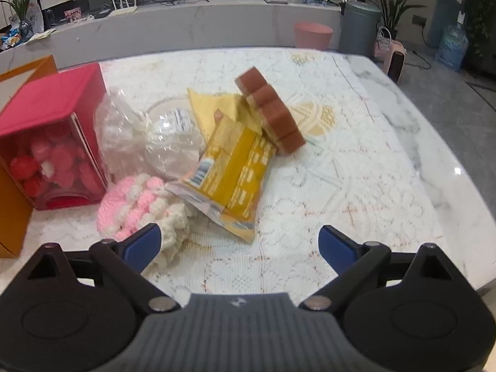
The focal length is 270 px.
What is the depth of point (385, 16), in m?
1.55
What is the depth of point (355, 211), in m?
0.26
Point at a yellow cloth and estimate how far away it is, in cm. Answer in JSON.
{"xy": [234, 105], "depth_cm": 34.0}
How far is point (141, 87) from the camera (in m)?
0.45
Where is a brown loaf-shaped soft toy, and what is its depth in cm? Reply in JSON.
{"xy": [279, 124], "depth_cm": 27.5}
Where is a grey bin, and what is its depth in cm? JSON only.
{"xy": [361, 18], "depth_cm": 131.0}
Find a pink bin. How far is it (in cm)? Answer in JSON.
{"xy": [312, 35], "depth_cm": 126.4}
